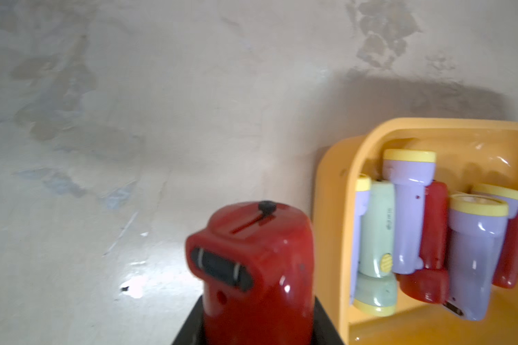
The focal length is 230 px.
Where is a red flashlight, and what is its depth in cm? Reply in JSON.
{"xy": [250, 255], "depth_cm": 5.6}
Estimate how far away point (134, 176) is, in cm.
18.2
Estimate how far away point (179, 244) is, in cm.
19.7
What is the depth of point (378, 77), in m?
0.25
